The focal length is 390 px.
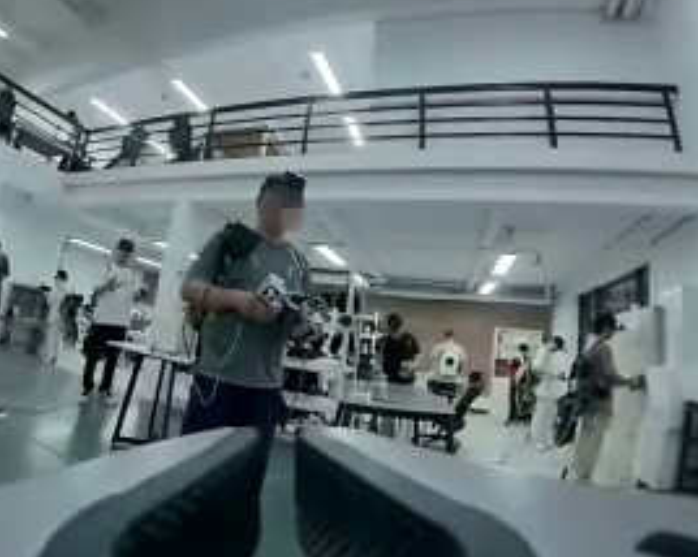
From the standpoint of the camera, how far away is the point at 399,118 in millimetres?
4404

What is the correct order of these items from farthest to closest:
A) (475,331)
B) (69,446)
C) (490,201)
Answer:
(475,331), (490,201), (69,446)

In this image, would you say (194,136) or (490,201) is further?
(194,136)

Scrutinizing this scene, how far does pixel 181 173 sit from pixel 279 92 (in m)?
3.82

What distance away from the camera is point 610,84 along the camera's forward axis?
3.52m

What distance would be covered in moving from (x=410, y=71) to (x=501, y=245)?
8.471ft

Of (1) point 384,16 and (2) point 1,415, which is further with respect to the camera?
(1) point 384,16

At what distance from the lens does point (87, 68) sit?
5.38 metres

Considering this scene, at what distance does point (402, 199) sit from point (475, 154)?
2.576 ft

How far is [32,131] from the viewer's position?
14.664 ft

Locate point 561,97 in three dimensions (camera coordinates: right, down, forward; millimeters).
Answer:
(2271, -1800, 3697)

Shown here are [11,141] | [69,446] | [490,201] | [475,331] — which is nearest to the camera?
[69,446]

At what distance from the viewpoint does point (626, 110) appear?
3.64 m

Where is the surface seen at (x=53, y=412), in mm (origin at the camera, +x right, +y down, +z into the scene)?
(-2439, 1231, 2697)

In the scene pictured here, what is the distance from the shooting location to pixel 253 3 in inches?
181.23

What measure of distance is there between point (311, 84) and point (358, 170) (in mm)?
4055

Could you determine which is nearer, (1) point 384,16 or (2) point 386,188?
(2) point 386,188

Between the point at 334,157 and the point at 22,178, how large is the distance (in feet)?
14.49

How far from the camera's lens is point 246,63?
6.15m

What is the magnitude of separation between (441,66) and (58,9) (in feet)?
21.00

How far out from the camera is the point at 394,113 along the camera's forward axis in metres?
4.41

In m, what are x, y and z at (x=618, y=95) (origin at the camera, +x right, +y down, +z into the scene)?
(2.958, -1.841, 3.642)

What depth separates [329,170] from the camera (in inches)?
148.09
